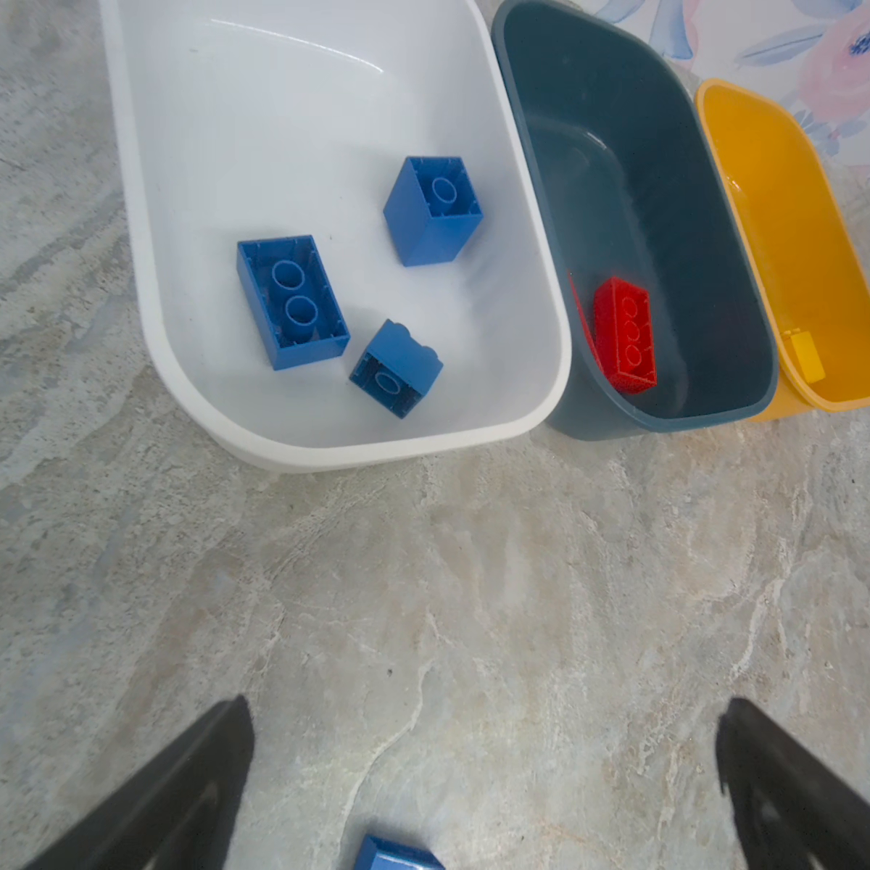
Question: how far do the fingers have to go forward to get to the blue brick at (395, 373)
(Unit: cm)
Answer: 14.4 cm.

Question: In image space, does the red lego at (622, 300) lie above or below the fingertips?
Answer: Above.

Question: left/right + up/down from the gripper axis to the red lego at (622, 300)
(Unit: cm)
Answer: 9.2 cm to the right; 2.5 cm up.

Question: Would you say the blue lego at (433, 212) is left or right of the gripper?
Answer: Left.

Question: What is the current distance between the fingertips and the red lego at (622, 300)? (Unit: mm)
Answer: 272 mm.

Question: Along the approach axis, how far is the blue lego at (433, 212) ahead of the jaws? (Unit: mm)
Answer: 203 mm.

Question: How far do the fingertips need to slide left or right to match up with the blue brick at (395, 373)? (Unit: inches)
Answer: 1.4 in to the left.

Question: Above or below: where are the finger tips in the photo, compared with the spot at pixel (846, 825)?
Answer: Above.

